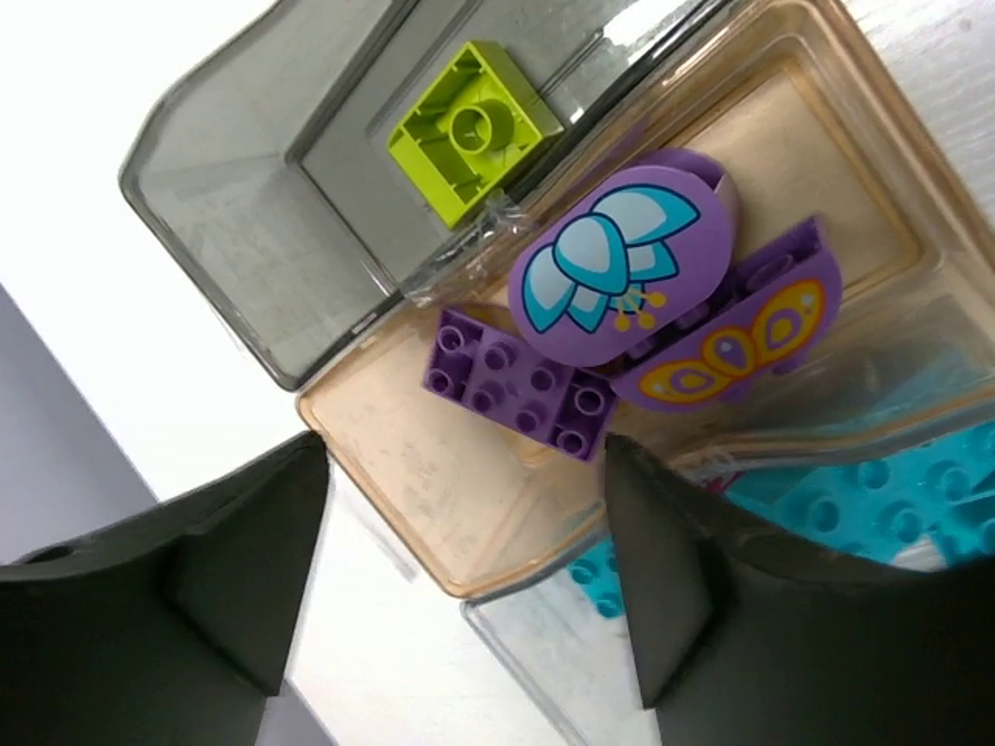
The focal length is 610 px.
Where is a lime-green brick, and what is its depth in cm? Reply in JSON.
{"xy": [482, 117], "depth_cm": 17.1}
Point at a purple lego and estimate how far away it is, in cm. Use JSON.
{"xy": [485, 369], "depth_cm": 19.8}
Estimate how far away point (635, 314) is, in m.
0.159
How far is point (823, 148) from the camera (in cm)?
15.5
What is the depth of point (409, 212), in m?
0.213
